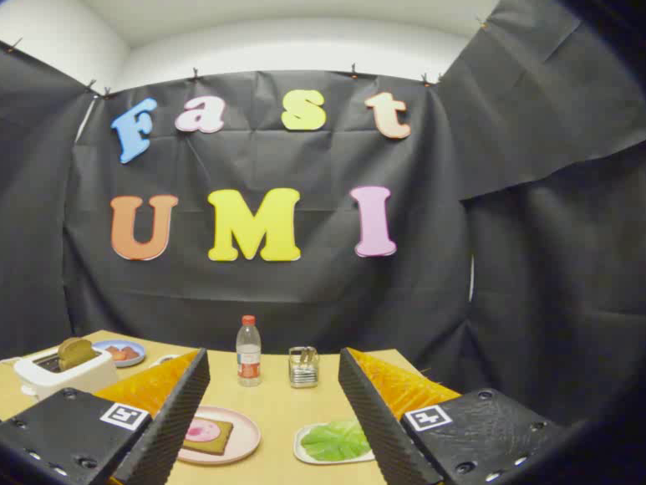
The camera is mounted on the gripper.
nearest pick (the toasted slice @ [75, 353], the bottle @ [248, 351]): The toasted slice
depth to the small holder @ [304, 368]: 62.1 cm
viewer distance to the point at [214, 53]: 106.0 cm
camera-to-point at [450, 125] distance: 107.3 cm
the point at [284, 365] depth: 75.3 cm
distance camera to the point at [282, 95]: 103.6 cm
